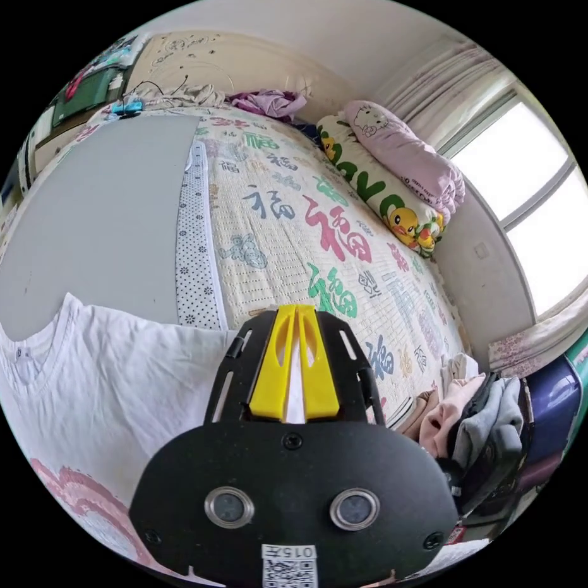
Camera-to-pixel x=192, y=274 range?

Approximately 21.7 cm

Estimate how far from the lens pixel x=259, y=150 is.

Approximately 51.6 cm

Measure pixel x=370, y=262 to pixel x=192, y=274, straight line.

Approximately 44.0 cm

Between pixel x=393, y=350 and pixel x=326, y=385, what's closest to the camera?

Pixel x=326, y=385

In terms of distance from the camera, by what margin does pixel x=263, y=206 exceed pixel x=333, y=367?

Approximately 28.1 cm

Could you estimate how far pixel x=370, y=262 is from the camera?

Approximately 47.2 cm

